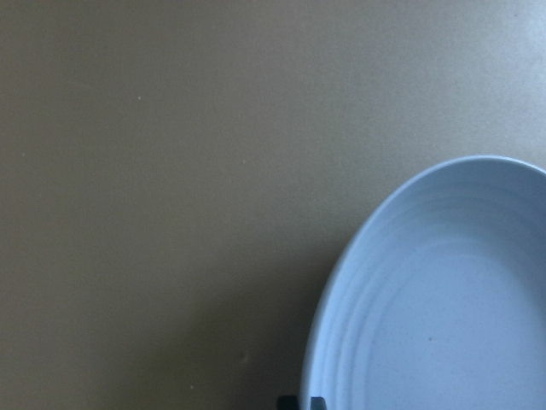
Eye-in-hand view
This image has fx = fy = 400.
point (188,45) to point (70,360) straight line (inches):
5.5
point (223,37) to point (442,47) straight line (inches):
4.9
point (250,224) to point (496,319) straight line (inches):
5.2
